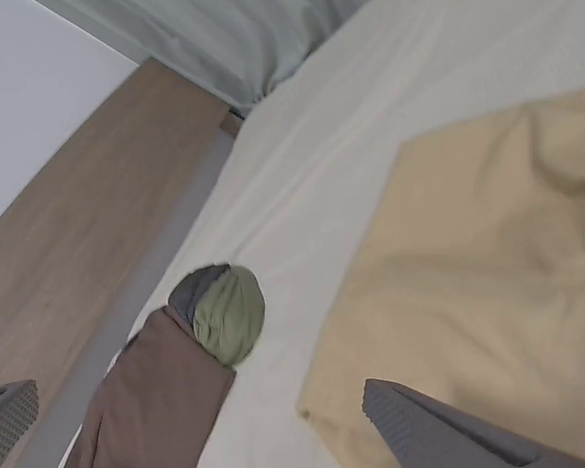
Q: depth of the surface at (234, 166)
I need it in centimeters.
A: Approx. 102.4 cm.
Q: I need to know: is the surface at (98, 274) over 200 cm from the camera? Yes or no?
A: No.
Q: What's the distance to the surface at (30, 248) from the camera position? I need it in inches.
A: Approx. 30.4 in.
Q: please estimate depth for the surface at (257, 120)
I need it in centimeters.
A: Approx. 114.4 cm.
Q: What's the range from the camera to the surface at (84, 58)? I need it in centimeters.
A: Approx. 109.5 cm.
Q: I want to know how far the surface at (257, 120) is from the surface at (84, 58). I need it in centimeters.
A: Approx. 73.4 cm.
